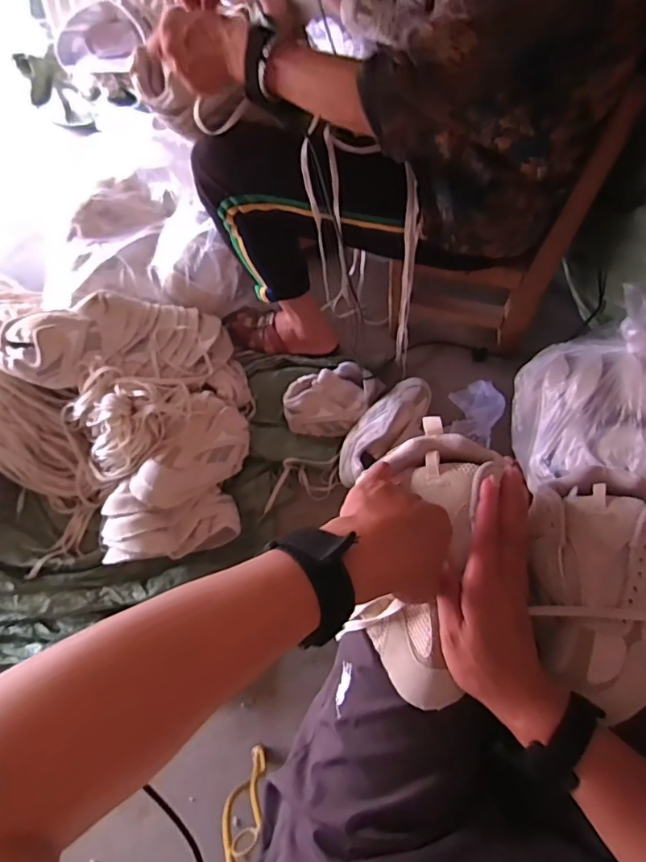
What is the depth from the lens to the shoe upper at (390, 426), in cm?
105.0
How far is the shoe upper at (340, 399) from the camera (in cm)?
107.5
